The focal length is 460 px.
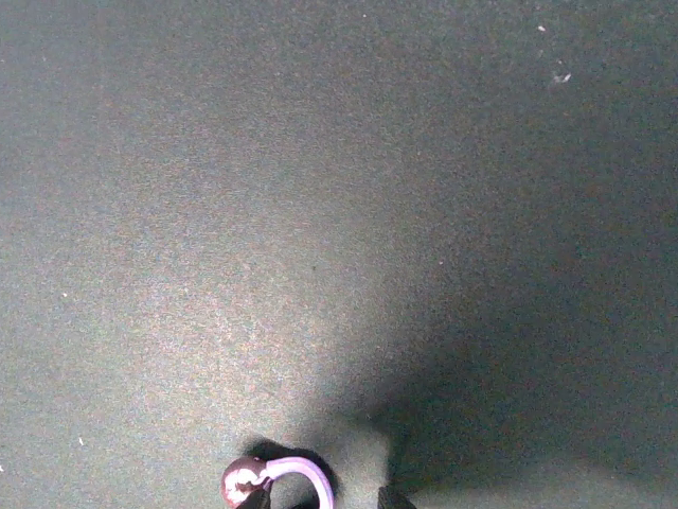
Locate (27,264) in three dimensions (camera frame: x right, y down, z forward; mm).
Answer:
(-94, 3, 132)

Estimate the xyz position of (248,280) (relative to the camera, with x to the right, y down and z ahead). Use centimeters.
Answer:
(-2.2, 0.6, 11.2)

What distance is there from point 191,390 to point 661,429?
0.108 meters

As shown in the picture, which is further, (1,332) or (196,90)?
(1,332)

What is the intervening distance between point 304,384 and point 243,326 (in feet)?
0.069

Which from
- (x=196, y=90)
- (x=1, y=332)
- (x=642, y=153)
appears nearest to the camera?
(x=642, y=153)

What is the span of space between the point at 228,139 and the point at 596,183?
0.256 feet

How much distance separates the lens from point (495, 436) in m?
0.102

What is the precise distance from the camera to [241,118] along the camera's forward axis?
0.346 ft

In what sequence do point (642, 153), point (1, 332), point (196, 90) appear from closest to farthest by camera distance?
point (642, 153)
point (196, 90)
point (1, 332)

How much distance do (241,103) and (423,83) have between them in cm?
4.1

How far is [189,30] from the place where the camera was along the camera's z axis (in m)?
0.105

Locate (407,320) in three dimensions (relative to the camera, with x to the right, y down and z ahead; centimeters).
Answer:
(1.5, 1.5, 10.3)

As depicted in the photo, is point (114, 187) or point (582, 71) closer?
point (582, 71)

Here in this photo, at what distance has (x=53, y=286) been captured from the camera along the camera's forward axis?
13.0 centimetres

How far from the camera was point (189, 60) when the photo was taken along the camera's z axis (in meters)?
0.107

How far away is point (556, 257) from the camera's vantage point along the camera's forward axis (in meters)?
0.093

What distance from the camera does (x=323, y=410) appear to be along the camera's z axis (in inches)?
4.44

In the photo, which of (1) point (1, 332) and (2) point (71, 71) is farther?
(1) point (1, 332)

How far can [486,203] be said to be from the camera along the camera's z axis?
0.310 ft

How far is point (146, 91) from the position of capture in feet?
0.364

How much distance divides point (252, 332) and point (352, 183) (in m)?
0.045
